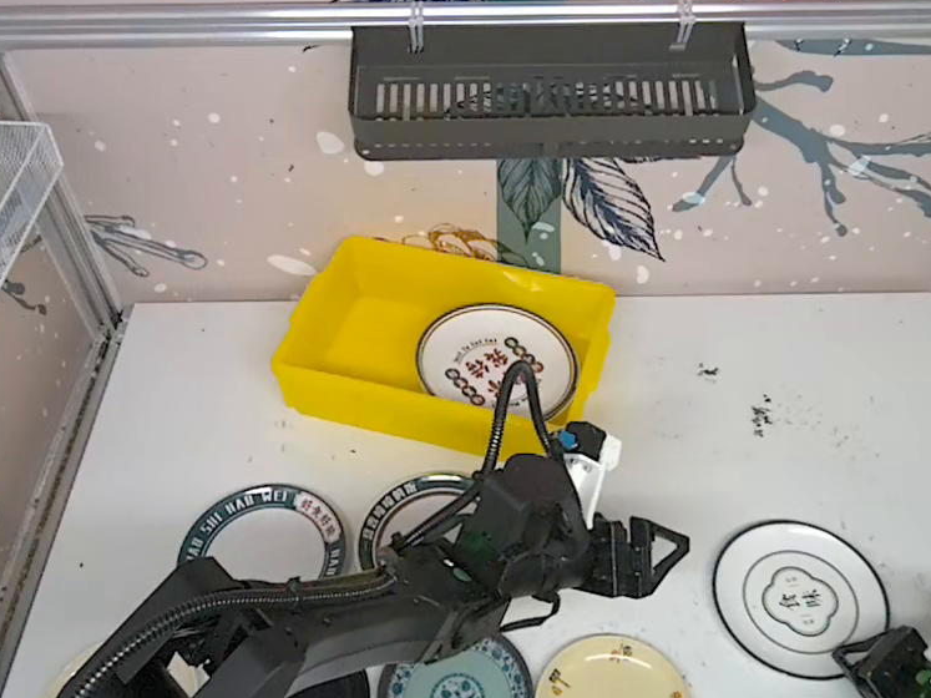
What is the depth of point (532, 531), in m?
0.70
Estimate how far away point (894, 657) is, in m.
0.80
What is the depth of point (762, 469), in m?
1.09
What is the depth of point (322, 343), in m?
1.19
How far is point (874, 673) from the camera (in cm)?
79.1
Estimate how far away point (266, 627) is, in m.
0.51
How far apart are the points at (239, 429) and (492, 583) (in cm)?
53.4
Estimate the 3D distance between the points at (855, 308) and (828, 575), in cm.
43.4
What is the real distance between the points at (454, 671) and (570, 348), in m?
0.44
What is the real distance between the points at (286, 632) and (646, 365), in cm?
76.3
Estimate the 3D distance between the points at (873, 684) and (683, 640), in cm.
19.4
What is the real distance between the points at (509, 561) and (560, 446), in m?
0.13
